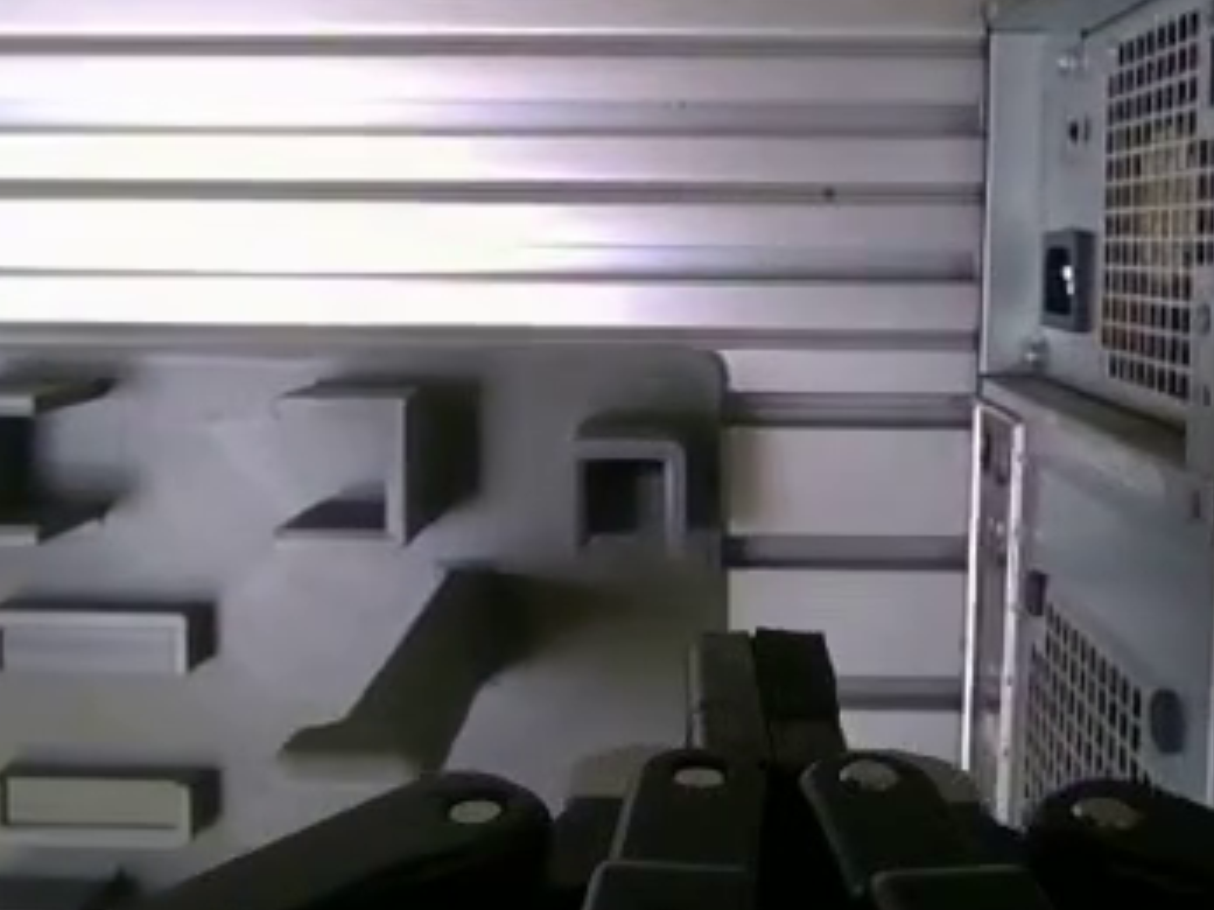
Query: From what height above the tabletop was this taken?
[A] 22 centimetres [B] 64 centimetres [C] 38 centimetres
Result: C
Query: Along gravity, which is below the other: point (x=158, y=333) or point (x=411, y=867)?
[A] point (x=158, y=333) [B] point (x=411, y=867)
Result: A
